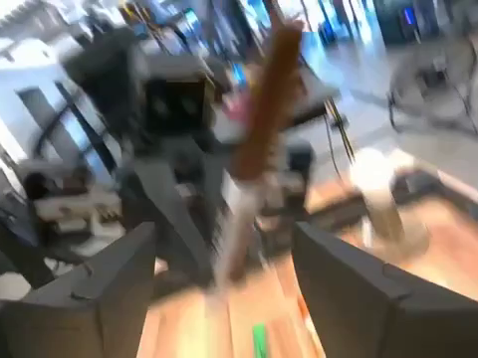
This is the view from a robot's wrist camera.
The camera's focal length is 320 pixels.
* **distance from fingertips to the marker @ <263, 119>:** 4.4 cm.
